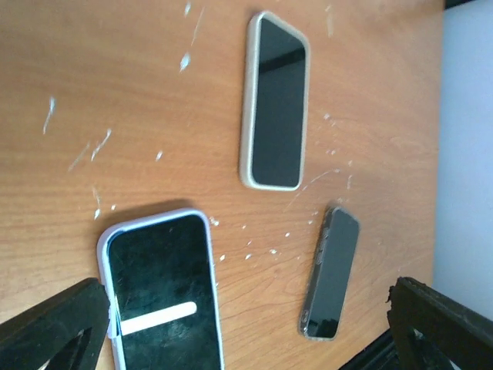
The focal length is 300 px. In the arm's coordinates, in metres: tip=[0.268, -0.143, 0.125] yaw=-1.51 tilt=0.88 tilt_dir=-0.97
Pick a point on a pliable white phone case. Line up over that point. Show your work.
Pliable white phone case: pixel (254, 27)
Going straight down, the gripper lands at: (112, 244)
Offset right in the image ≈ 0.119 m
Offset up in the image ≈ 0.163 m
Image right, in the arm's axes = (cos(yaw), sin(yaw)) = (cos(-1.51), sin(-1.51)) = (0.061, -0.998)
Image up, in the arm's axes = (-sin(yaw), cos(yaw)) = (0.998, 0.061)
Move = offset right * image right + offset up * image up = 0.119 * (0.061, -0.998) + 0.163 * (0.998, 0.061) = (0.170, -0.109) m
Target = tip + move = (0.268, -0.143) + (0.170, -0.109) = (0.438, -0.252) m
Distance to move = sqrt(0.170^2 + (-0.109)^2) = 0.202 m
Lined up before the move (within 0.02 m)? 0.202 >= 0.02, so no
